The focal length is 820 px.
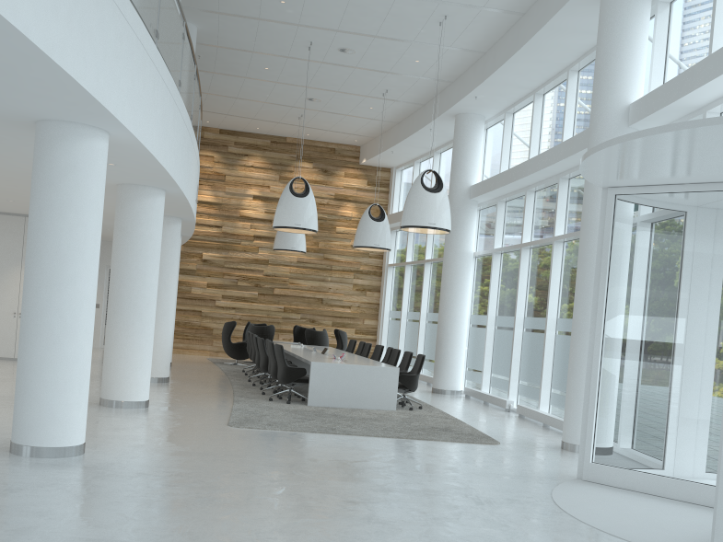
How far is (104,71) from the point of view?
6862 mm

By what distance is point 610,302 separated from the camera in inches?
337

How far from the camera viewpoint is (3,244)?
17.4 m

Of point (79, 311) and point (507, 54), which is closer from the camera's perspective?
point (79, 311)

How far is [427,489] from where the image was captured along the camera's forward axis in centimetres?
744

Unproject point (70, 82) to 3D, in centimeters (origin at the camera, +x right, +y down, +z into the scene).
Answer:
(-216, -140, 624)

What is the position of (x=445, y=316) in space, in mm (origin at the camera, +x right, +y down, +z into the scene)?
(1834, 991, 17816)

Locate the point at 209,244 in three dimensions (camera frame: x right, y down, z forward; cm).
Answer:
(-446, -77, 2421)

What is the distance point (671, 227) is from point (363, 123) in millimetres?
14770

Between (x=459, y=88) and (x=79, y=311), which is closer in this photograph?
(x=79, y=311)

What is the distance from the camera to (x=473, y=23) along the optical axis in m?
14.3

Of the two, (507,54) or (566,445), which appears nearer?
(566,445)

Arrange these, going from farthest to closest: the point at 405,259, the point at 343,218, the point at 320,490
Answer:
the point at 343,218, the point at 405,259, the point at 320,490

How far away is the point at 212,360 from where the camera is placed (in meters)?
22.3

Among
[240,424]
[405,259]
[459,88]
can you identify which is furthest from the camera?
[405,259]

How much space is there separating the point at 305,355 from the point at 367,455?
608cm

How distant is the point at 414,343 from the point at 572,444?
1195cm

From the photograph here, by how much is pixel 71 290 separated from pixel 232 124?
659 inches

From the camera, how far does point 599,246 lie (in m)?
8.72

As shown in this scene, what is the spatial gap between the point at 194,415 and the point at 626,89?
719 centimetres

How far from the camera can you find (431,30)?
14806mm

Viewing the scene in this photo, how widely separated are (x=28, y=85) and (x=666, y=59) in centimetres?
819

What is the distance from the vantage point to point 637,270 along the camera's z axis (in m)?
8.39
